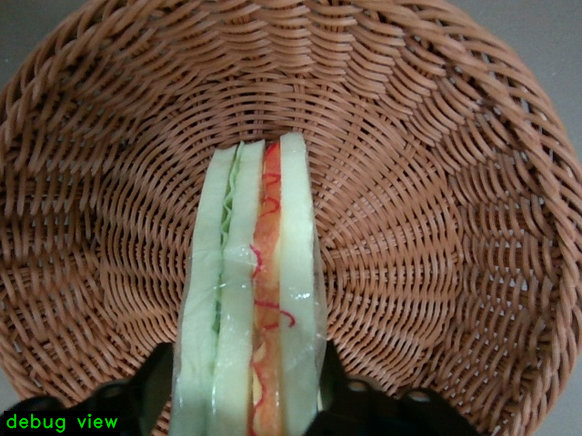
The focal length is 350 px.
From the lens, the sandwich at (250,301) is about 0.128 m away.
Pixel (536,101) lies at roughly 0.135 m from the camera.
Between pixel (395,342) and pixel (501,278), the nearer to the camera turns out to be pixel (501,278).
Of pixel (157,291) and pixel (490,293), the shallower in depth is pixel (490,293).
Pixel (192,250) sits 0.145 m from the camera.
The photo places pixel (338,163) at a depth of 0.189 m.
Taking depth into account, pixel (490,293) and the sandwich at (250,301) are 0.134 m apart.
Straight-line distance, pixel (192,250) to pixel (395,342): 0.135 m.
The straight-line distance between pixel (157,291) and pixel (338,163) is 0.133 m.
